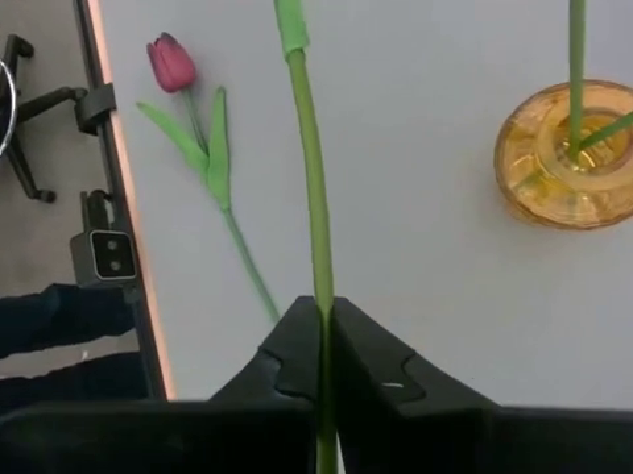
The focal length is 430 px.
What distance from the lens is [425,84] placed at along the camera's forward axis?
0.312 meters

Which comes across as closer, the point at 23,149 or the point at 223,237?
the point at 223,237

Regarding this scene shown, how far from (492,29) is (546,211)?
160 millimetres

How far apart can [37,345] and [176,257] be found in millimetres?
792

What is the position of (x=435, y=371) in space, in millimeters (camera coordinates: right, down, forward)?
(19, 21, 68)

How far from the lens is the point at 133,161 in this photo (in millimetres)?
386

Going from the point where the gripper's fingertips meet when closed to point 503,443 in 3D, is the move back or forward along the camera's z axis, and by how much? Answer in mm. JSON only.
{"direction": "back", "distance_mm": 73}

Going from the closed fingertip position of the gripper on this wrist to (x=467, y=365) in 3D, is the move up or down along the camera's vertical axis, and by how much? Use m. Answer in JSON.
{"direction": "down", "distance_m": 0.068}

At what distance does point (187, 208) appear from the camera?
1.203 ft

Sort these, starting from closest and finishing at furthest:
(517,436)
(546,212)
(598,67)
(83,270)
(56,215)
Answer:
(517,436) < (546,212) < (598,67) < (83,270) < (56,215)

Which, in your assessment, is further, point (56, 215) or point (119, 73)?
point (56, 215)

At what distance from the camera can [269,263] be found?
341mm

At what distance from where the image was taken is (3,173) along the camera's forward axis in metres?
1.605

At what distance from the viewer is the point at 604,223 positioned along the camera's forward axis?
0.203 metres

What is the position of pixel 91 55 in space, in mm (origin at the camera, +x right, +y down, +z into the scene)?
(-227, -183, 412)

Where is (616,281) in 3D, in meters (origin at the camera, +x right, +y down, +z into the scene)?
(0.182, 0.027, 0.270)

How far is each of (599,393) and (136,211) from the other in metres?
0.378

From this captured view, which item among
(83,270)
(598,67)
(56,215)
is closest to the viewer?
(598,67)

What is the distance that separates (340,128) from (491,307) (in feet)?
0.549

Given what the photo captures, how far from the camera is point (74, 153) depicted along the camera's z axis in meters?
1.485

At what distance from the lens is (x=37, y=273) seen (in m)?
1.518

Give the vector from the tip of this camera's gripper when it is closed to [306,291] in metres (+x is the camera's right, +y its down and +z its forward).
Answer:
(-0.011, 0.023, 0.221)

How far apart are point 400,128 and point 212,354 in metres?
0.235

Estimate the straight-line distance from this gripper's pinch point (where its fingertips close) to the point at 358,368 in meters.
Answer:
0.036

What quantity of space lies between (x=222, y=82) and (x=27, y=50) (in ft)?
5.672

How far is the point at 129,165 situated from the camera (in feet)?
1.273

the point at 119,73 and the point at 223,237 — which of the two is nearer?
the point at 223,237
